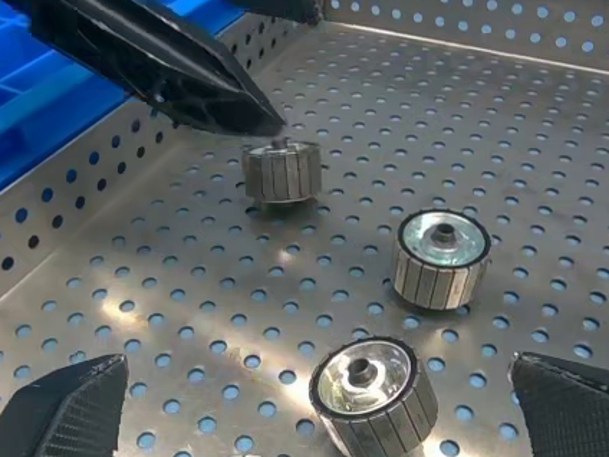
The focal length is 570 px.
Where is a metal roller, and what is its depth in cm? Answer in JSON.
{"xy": [371, 394], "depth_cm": 18.2}
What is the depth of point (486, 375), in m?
0.220
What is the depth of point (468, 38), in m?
0.394
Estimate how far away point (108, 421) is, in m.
0.092
